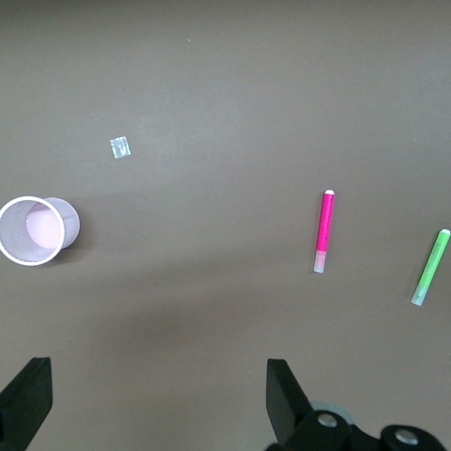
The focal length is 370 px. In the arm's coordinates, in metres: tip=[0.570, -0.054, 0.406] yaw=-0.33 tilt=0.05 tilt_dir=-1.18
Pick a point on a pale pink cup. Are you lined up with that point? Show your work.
Pale pink cup: pixel (35, 230)
Spot straight below the gripper: (168, 236)
Error right in the image ≈ -0.202 m
Error up in the image ≈ 0.016 m
Image right, in the arm's axes = (cos(yaw), sin(yaw)) = (cos(-0.33), sin(-0.33)) = (0.946, -0.324)
Image up, in the arm's axes = (-sin(yaw), cos(yaw)) = (0.324, 0.946)
Move = error right * image right + error up * image up = -0.202 * (0.946, -0.324) + 0.016 * (0.324, 0.946) = (-0.186, 0.081) m
Goal = tip + move = (0.570, -0.054) + (-0.186, 0.081) = (0.384, 0.027) m
Length of the move = sqrt((-0.186)^2 + 0.081^2) = 0.203 m
Lined up (within 0.02 m)? 0.203 >= 0.02, so no
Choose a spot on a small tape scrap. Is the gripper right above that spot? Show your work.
Small tape scrap: pixel (120, 148)
Spot straight below the gripper: (168, 236)
Error right in the image ≈ -0.069 m
Error up in the image ≈ 0.136 m
Image right, in the arm's axes = (cos(yaw), sin(yaw)) = (cos(-0.33), sin(-0.33)) = (0.946, -0.324)
Image up, in the arm's axes = (-sin(yaw), cos(yaw)) = (0.324, 0.946)
Move = error right * image right + error up * image up = -0.069 * (0.946, -0.324) + 0.136 * (0.324, 0.946) = (-0.021, 0.151) m
Goal = tip + move = (0.570, -0.054) + (-0.021, 0.151) = (0.549, 0.097) m
Length of the move = sqrt((-0.021)^2 + 0.151^2) = 0.152 m
Lined up (within 0.02 m)? 0.152 >= 0.02, so no
